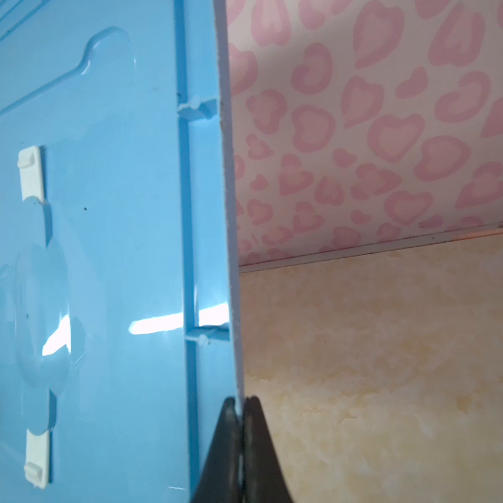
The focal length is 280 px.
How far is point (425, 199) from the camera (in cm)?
47.2
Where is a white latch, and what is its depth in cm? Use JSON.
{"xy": [30, 166], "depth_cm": 15.7}
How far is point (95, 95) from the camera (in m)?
0.138
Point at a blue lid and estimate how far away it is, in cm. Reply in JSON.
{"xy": [80, 299], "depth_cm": 14.1}
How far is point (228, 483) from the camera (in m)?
0.061
